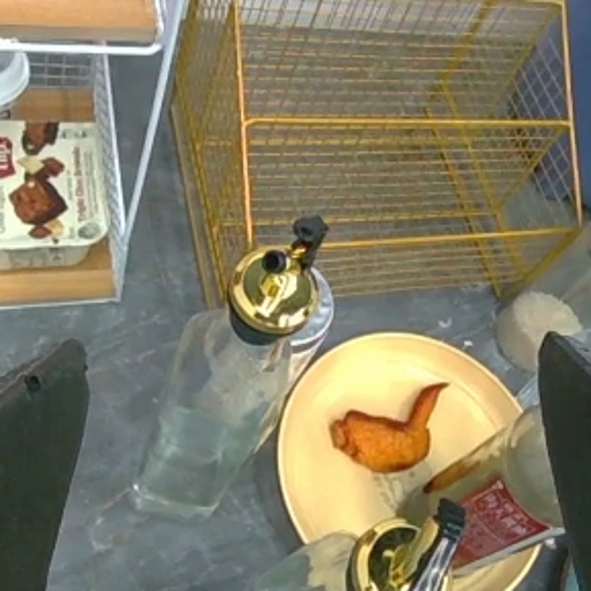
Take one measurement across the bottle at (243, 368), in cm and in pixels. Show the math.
Physical size ≈ 5.2 cm
Edge pixels: (178, 345), (286, 383)
Size in the image = √((286 − 178)² + (383 − 345)²) = 114 px
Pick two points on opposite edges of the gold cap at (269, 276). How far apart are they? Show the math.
Physical size ≈ 3.1 cm
Edge pixels: (236, 273), (315, 282)
Size in the image = √((315 − 236)² + (282 − 273)²) = 80 px
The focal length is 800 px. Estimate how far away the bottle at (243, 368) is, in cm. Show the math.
Depth = focal length × physical size ÷ size in the image = 800 × 5.2 ÷ 114 = 36.5 cm
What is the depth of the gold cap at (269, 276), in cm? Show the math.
Depth = focal length × physical size ÷ size in the image = 800 × 3.1 ÷ 80 = 31.0 cm
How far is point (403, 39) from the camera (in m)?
0.823
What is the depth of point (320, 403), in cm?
56.7
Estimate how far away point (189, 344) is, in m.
0.362
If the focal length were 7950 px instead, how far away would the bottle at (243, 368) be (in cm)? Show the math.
Depth = focal length × physical size ÷ size in the image = 7950 × 5.2 ÷ 114 = 362.6 cm
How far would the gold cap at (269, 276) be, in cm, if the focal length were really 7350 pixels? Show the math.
Depth = focal length × physical size ÷ size in the image = 7350 × 3.1 ÷ 80 = 284.8 cm
